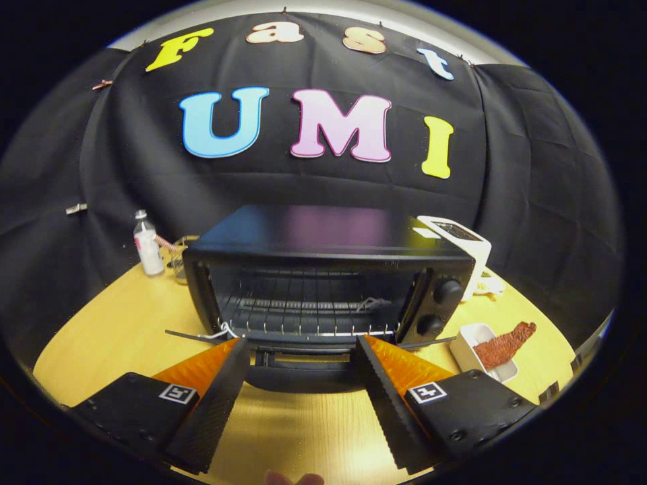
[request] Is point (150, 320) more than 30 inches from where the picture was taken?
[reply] no
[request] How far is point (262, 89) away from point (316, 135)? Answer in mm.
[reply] That's roughly 282 millimetres.
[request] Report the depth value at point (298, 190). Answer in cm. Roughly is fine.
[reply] Around 72 centimetres.
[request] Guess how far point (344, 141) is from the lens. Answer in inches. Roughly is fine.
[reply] About 27 inches from the camera.
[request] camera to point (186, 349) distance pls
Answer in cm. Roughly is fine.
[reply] About 25 centimetres.
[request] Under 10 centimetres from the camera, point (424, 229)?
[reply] no
